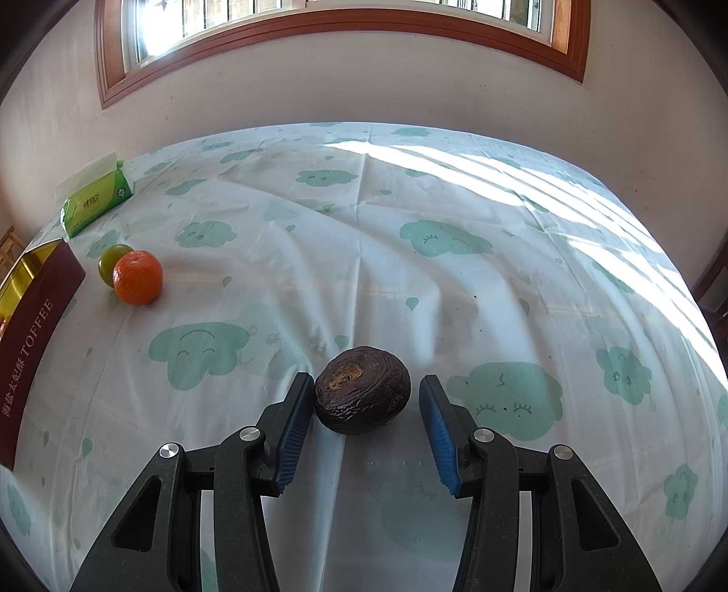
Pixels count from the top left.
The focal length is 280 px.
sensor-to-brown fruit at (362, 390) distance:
3.9 in.
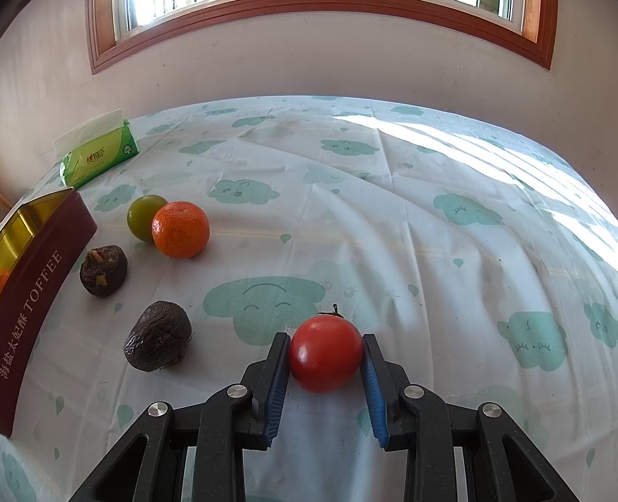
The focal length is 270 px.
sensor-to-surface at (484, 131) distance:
15.3 in.
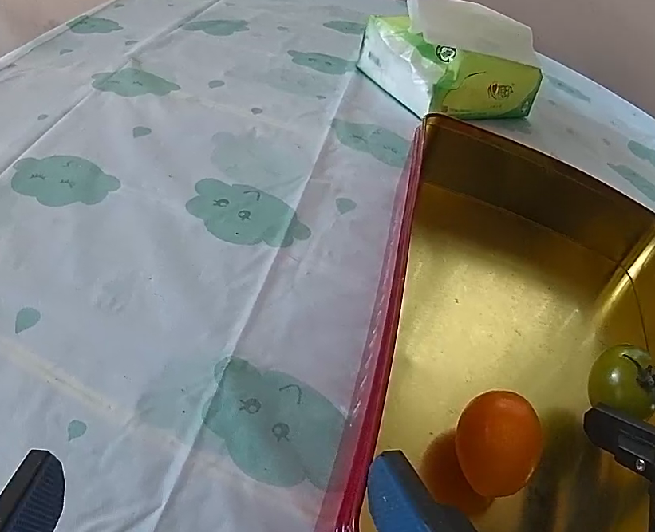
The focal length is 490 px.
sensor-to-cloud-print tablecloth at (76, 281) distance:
7.9 in.
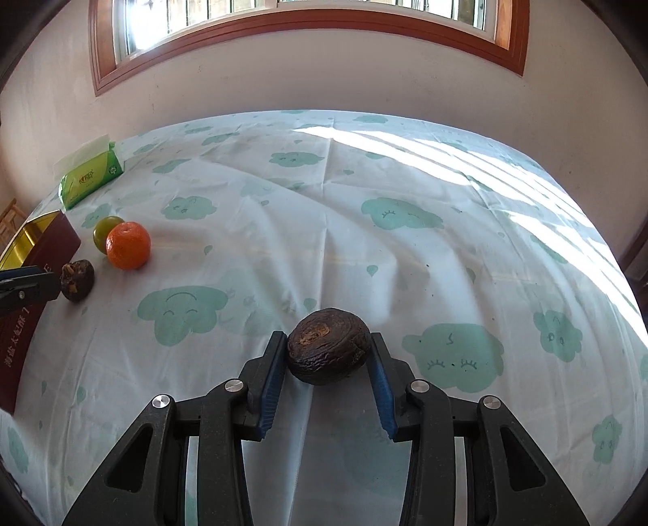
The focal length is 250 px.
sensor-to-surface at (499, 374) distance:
4.4 in.
